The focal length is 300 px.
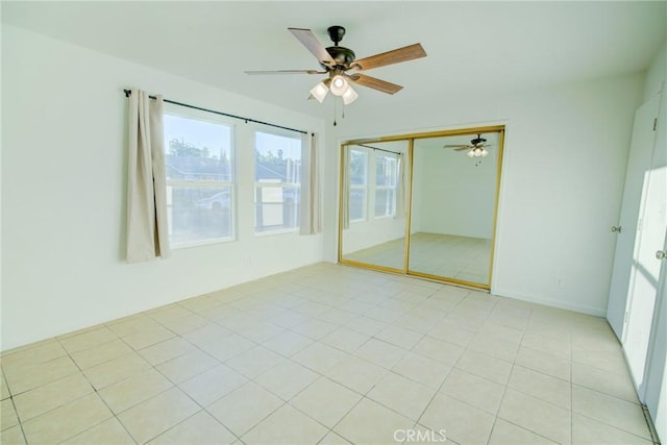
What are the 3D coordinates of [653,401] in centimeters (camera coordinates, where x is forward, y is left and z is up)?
(173, -183, -102)

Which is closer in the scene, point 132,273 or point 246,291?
point 132,273

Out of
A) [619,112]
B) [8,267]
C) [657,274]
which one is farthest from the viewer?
[619,112]

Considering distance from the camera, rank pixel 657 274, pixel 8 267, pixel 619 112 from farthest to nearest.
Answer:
pixel 619 112, pixel 8 267, pixel 657 274

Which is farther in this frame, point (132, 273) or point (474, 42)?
point (132, 273)

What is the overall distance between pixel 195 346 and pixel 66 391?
2.62ft

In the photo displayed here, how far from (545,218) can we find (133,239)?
4351mm

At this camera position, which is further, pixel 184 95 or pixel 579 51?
pixel 184 95

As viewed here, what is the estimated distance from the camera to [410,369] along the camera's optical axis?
2223mm

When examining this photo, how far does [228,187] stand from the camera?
12.7 feet

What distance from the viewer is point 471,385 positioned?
205cm

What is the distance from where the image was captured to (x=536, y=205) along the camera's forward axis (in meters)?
3.49

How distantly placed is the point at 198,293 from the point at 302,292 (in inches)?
48.7

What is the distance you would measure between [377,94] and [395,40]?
1443mm

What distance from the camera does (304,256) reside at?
200 inches

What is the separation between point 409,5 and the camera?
1932 millimetres

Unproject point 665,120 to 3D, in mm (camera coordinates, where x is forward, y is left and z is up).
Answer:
(2168, -2376, 731)

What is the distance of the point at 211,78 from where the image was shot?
3271mm

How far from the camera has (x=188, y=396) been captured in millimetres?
1904

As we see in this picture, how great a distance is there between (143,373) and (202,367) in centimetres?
39

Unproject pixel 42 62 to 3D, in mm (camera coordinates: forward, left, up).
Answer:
(2412, 2320, 1278)

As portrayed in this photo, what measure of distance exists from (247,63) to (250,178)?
154 centimetres

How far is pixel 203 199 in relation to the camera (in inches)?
143
